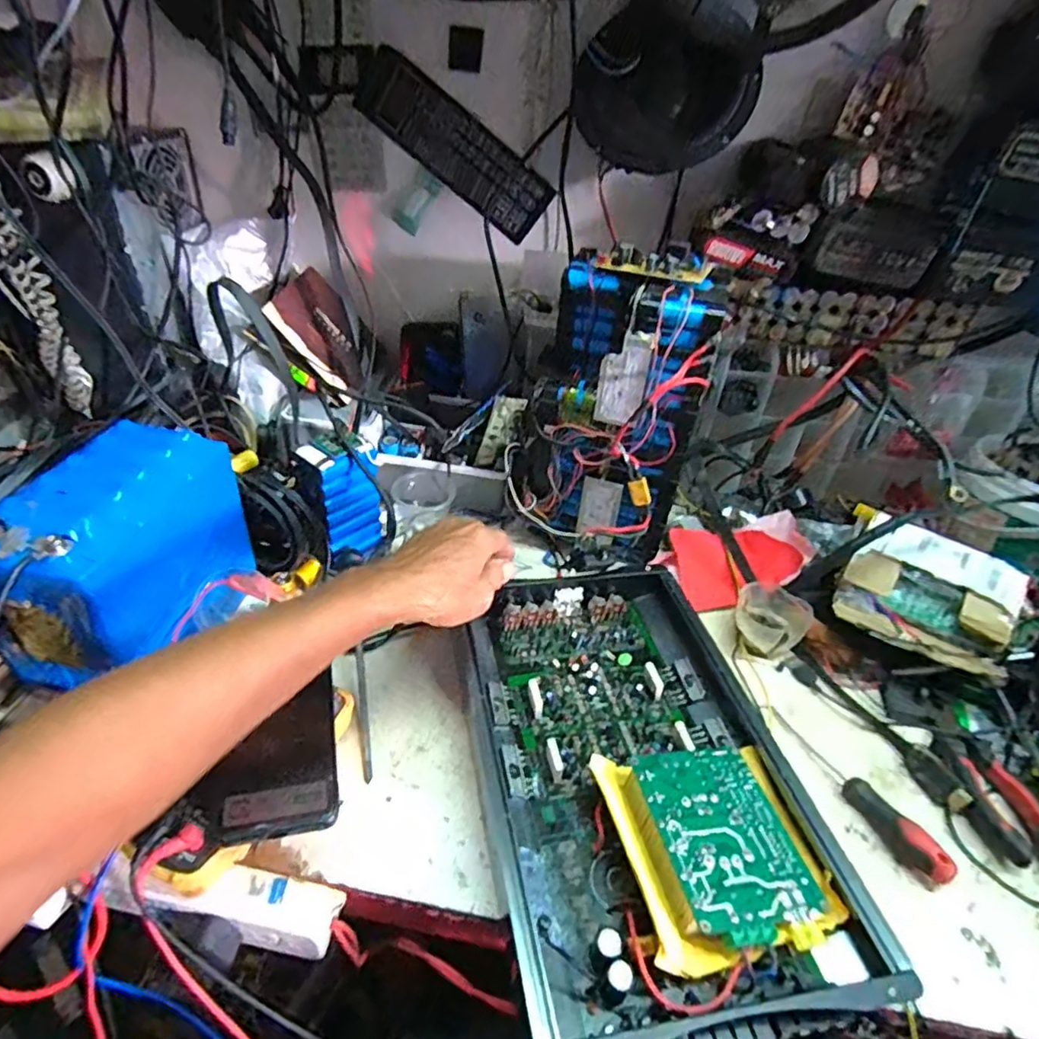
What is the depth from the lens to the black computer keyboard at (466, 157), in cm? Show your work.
Opposite edges: (362, 67), (539, 218)
True size across the line of sight ≈ 25.7 cm
Size in pixels = √((539 − 362)² + (218 − 67)²) = 233 px
Focal length ≈ 610 px
Depth = focal length × true size ÷ size in pixels = 610 × 25.7 ÷ 233 = 67.3 cm
